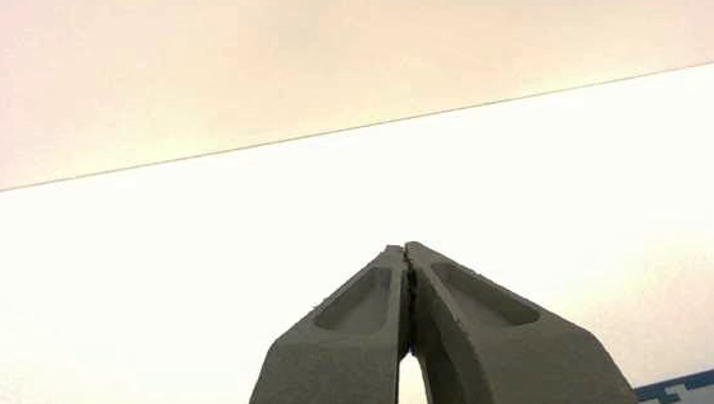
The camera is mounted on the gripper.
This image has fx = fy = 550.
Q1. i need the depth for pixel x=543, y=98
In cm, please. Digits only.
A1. 69.4

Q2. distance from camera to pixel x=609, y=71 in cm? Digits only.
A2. 69.6

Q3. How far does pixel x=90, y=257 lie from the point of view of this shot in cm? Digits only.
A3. 57.1

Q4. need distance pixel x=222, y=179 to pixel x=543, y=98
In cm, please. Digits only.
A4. 41.0

